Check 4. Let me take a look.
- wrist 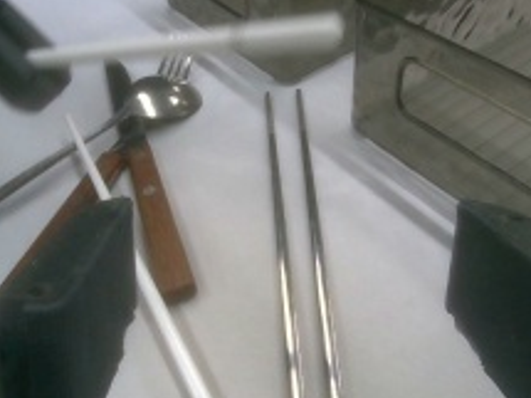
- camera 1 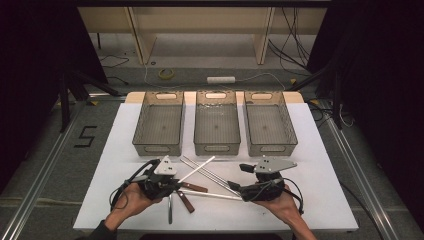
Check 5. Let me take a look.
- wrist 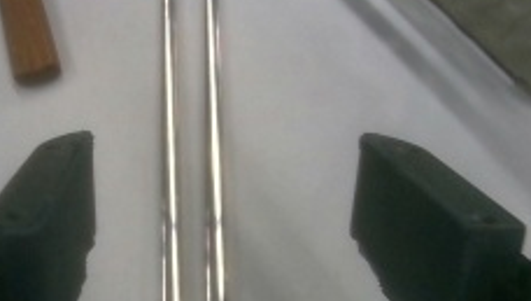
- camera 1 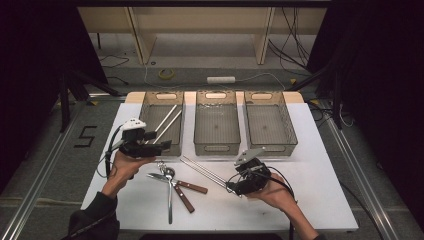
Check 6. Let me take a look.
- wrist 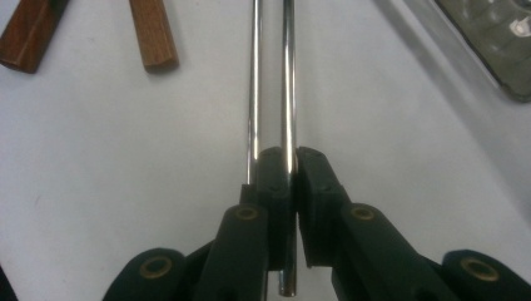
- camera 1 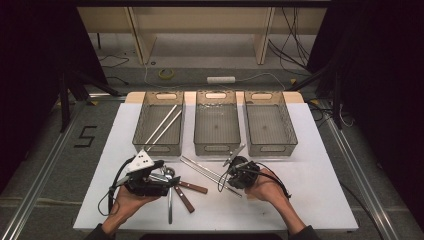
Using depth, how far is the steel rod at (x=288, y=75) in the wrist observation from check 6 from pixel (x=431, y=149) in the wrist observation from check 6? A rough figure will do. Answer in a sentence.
The direct distance between the steel rod at (x=288, y=75) in the wrist observation from check 6 and pixel (x=431, y=149) in the wrist observation from check 6 works out to 77 mm.
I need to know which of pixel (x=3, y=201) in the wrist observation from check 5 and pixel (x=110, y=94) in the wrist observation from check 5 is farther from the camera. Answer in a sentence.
Of pixel (x=3, y=201) in the wrist observation from check 5 and pixel (x=110, y=94) in the wrist observation from check 5, the one farther from the camera is pixel (x=110, y=94) in the wrist observation from check 5.
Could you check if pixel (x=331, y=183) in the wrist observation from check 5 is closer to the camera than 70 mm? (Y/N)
N
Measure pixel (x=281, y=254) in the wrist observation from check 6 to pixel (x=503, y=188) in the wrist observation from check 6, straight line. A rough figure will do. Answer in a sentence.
The direct distance between pixel (x=281, y=254) in the wrist observation from check 6 and pixel (x=503, y=188) in the wrist observation from check 6 works out to 119 mm.
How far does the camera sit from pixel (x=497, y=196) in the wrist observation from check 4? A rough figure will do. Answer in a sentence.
Pixel (x=497, y=196) in the wrist observation from check 4 sits 233 mm from the camera.
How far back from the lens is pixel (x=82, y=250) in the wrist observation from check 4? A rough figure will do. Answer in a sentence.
The camera is separated from pixel (x=82, y=250) in the wrist observation from check 4 by 81 mm.
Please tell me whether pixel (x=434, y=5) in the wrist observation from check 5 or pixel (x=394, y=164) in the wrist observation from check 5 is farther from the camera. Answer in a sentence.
As for pixel (x=434, y=5) in the wrist observation from check 5 and pixel (x=394, y=164) in the wrist observation from check 5, the farther away is pixel (x=434, y=5) in the wrist observation from check 5.
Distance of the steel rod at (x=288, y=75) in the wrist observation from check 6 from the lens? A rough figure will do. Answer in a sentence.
From the lens, the steel rod at (x=288, y=75) in the wrist observation from check 6 is about 133 mm away.
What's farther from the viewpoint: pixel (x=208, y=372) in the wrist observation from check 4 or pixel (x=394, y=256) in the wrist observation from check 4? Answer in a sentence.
For pixel (x=208, y=372) in the wrist observation from check 4 versus pixel (x=394, y=256) in the wrist observation from check 4, the deeper object is pixel (x=394, y=256) in the wrist observation from check 4.
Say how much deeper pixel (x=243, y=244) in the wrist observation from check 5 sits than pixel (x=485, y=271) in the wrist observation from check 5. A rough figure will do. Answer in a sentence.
From the camera, pixel (x=243, y=244) in the wrist observation from check 5 is more distant than pixel (x=485, y=271) in the wrist observation from check 5 by 85 mm.
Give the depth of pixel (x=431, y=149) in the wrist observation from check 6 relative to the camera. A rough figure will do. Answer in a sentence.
Pixel (x=431, y=149) in the wrist observation from check 6 has a depth from the camera of 129 mm.
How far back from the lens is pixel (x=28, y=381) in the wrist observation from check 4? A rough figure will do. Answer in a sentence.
The depth of pixel (x=28, y=381) in the wrist observation from check 4 is 67 mm.
